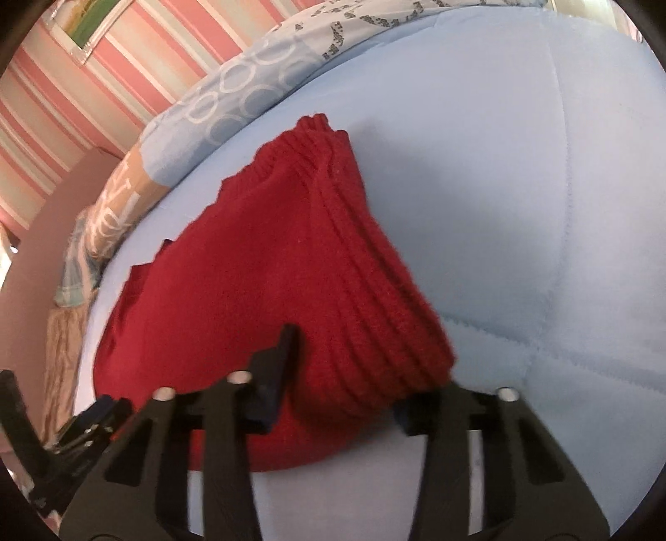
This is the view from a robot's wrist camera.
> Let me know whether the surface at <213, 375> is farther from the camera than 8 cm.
Yes.
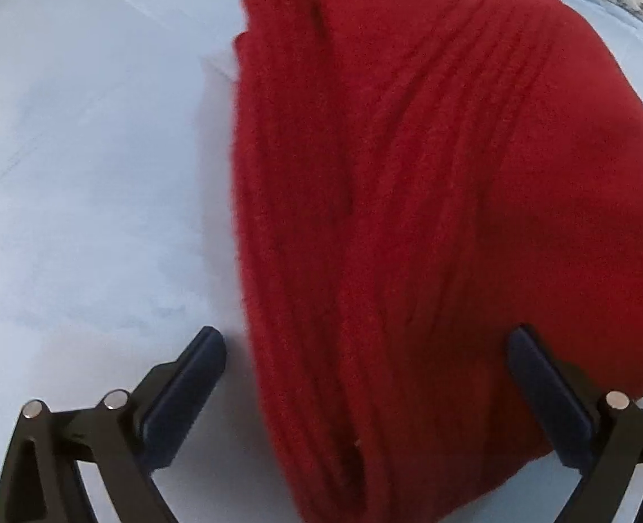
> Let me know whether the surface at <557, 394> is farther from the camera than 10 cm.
No.
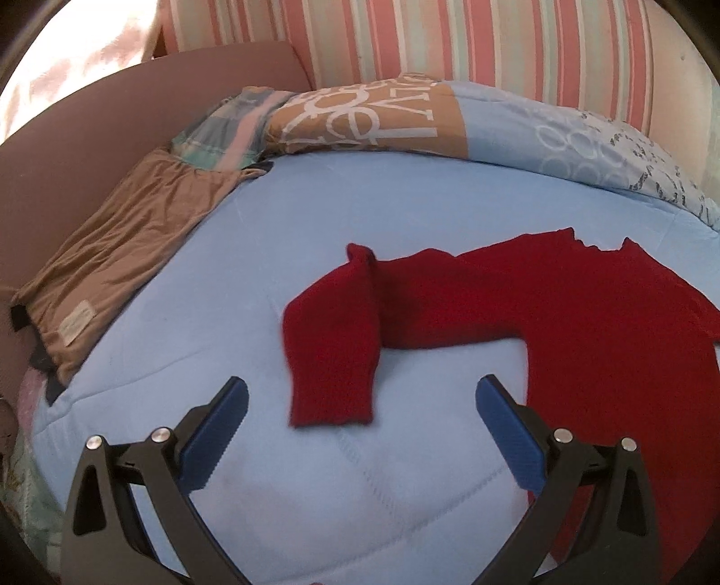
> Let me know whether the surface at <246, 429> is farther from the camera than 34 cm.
No.
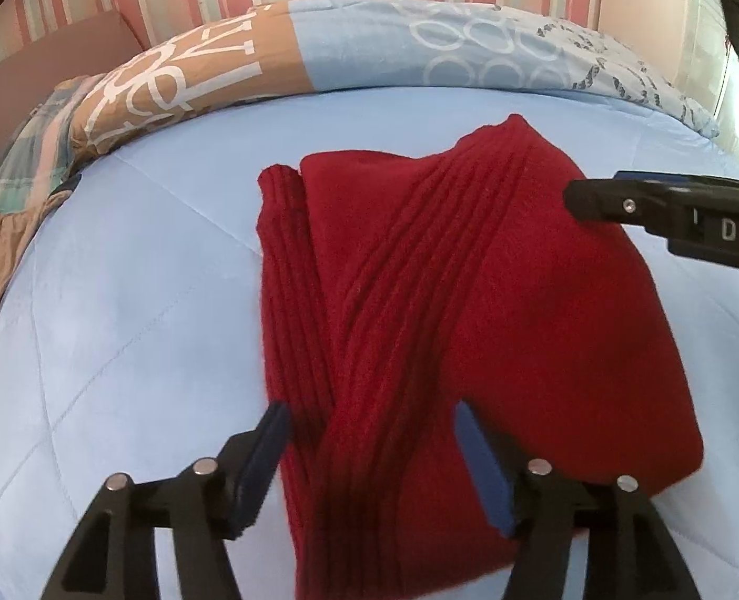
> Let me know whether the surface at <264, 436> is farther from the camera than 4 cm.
Yes.
